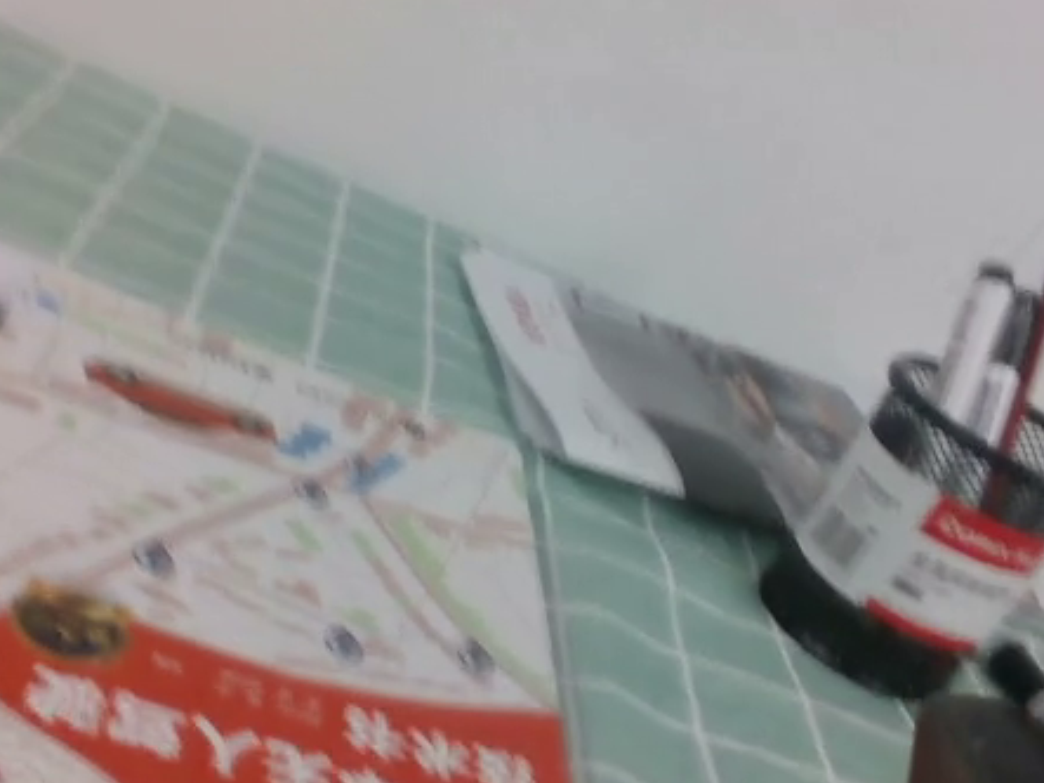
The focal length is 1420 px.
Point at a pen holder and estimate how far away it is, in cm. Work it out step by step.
Position in the image: (924, 541)
Edges: (854, 678), (993, 449)
Size in the image = sqrt((993 - 854)^2 + (678 - 449)^2) = 268 px
True size ≈ 9.7 cm
Depth = focal length * true size / size in the image = 1420 * 9.7 / 268 = 51.4 cm
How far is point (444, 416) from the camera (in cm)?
56.9
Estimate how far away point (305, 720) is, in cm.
33.3
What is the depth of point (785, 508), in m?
0.620
